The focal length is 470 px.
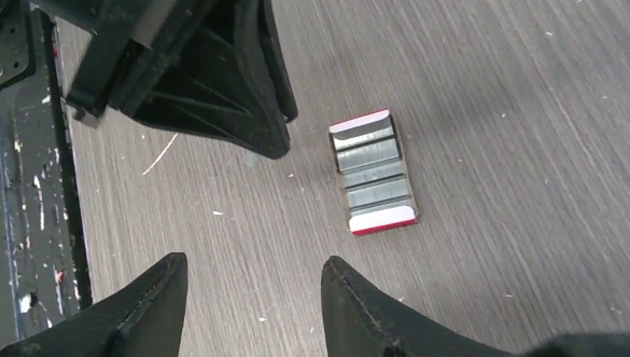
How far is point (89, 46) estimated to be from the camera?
0.146 meters

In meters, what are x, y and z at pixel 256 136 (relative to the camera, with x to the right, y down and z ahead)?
(-0.028, -0.020, 0.221)

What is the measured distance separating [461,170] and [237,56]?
0.167 m

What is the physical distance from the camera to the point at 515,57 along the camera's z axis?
0.959 ft

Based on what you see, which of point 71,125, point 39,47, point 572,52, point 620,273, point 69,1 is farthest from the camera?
point 39,47

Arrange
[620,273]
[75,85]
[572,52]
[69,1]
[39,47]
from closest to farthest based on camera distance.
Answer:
[69,1], [75,85], [620,273], [572,52], [39,47]

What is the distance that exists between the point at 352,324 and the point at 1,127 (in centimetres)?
42.5

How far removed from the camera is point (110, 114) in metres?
0.367

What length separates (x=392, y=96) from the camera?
306 mm

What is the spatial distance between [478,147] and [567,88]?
0.183ft

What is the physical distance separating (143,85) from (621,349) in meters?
0.168

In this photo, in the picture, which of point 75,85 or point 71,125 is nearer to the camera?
point 75,85

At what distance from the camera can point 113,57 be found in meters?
0.150

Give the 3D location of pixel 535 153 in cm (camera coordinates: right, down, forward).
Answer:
(12.1, -1.3, 27.5)

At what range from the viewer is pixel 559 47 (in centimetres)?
28.7

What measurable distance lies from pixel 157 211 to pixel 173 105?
0.151 meters

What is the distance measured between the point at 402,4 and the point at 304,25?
6.7 cm

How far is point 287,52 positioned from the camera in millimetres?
337

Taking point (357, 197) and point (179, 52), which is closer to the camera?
point (179, 52)

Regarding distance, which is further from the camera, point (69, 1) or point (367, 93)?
point (367, 93)

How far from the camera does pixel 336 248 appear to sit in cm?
28.9

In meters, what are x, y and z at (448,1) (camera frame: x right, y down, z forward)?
(0.083, -0.111, 0.314)

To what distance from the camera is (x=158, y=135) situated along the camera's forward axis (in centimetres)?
34.9
